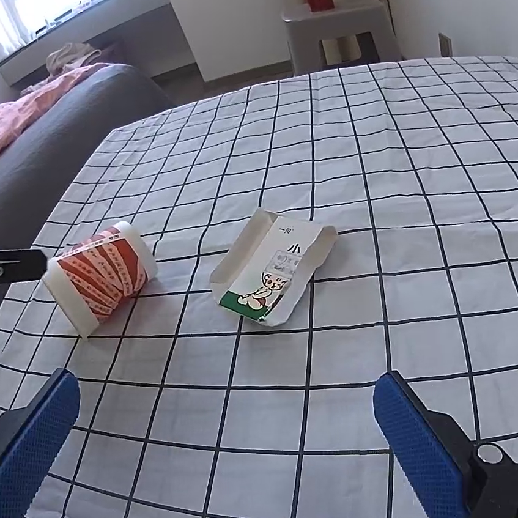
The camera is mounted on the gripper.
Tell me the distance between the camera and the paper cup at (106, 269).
10.7 inches
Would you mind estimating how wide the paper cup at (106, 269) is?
2.1 inches
